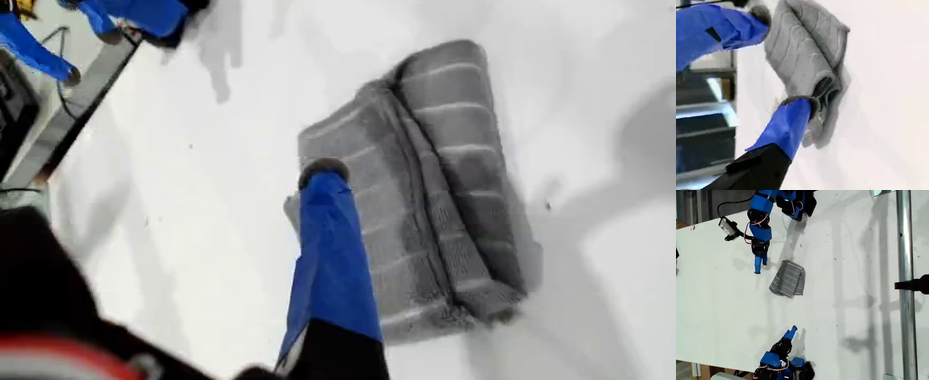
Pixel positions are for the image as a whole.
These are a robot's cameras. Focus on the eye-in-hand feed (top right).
1. Find the depth of the towel at (807, 40). Reply in plain English.
Approximately 34.9 centimetres.
2. Judging from the image, how far is the spot at pixel (811, 187) from the towel at (807, 40)? Reply in plain English.
Just about 19.9 centimetres.
3. Measure the straight-line distance from the spot at pixel (904, 116) to the spot at pixel (875, 0). Reply in plain English.
10.6 centimetres
4. Compute the depth of the spot at pixel (876, 81) in camera coordinates. Reply in plain English.
Maybe 27.4 centimetres.
5. Report the depth value at the spot at pixel (875, 0). Reply in plain English.
26.5 centimetres or so.
6. Which is farther away in this picture, the spot at pixel (811, 187) or the spot at pixel (830, 117)? Reply in plain English.
The more distant is the spot at pixel (811, 187).
7. Between the spot at pixel (904, 116) and the spot at pixel (855, 21), what's closest to the camera? Reply in plain English.
The nearer one is the spot at pixel (904, 116).
